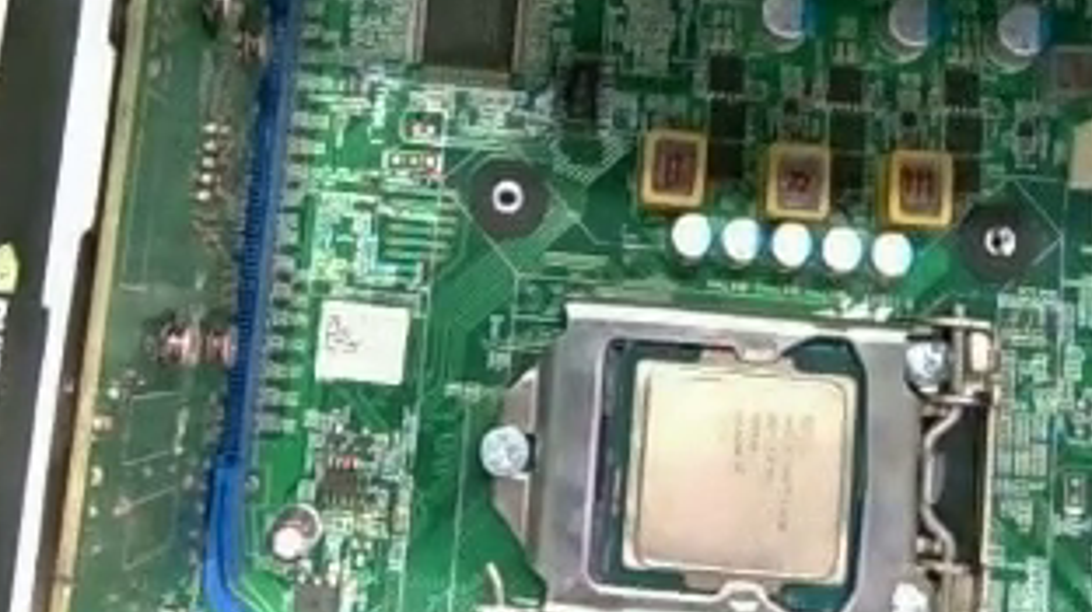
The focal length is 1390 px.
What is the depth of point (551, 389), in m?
0.20
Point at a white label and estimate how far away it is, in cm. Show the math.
Pixel: (358, 333)
Edges: (321, 338), (404, 348)
Size in the image = √((404 − 321)² + (348 − 338)²) = 84 px
Physical size ≈ 1.3 cm
Depth = focal length × physical size ÷ size in the image = 1390 × 1.3 ÷ 84 = 21.5 cm
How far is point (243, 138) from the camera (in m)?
0.19
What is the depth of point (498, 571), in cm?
20.4
